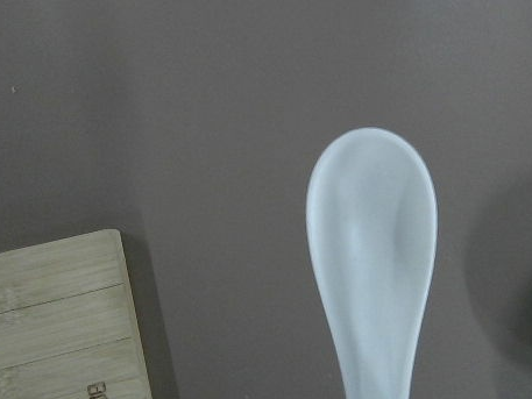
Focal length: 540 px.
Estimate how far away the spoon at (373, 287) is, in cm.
15.7
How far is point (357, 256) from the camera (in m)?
0.16
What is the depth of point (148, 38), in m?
0.35
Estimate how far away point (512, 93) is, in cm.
37.3
